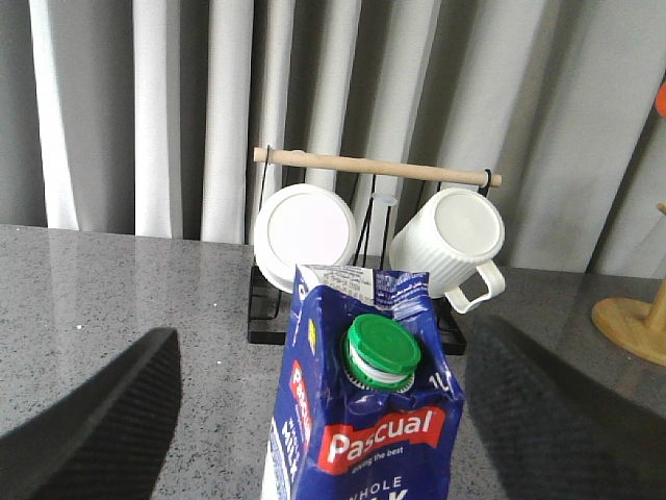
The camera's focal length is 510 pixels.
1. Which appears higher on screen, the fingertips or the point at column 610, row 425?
In the 2D image, the fingertips appear higher than the point at column 610, row 425.
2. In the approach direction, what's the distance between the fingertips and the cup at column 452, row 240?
I'd say 12.6 inches.
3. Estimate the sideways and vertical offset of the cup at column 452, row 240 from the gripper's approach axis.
Shift 4.3 inches right and 3.7 inches down.
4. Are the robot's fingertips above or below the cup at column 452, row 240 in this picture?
The robot's fingertips appear below the cup at column 452, row 240 in the picture.
